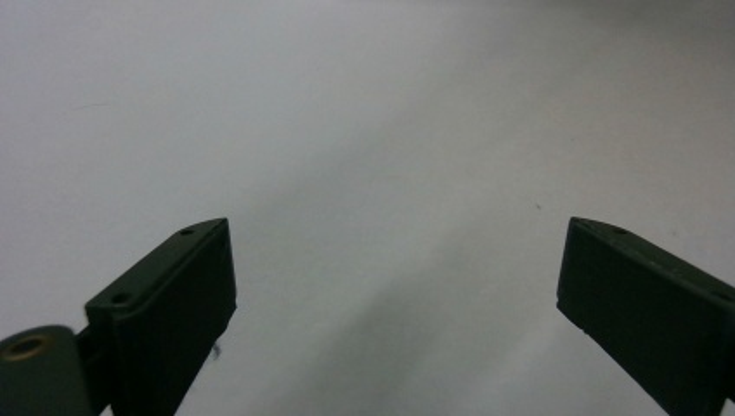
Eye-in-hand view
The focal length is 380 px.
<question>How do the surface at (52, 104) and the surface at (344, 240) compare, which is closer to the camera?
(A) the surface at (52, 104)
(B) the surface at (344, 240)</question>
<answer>B</answer>
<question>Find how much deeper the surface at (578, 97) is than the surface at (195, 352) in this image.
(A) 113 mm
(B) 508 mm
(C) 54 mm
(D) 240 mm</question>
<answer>A</answer>
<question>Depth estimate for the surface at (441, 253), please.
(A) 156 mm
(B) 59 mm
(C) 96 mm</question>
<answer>A</answer>
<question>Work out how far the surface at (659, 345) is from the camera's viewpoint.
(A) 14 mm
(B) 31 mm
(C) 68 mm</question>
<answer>C</answer>
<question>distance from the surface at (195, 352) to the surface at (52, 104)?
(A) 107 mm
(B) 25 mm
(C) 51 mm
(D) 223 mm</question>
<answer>D</answer>
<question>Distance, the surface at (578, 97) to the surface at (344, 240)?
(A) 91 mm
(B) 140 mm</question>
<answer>B</answer>
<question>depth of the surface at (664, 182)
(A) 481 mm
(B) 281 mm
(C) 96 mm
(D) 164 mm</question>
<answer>D</answer>
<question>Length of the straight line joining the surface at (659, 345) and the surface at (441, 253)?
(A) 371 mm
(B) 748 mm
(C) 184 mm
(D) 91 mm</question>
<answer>D</answer>
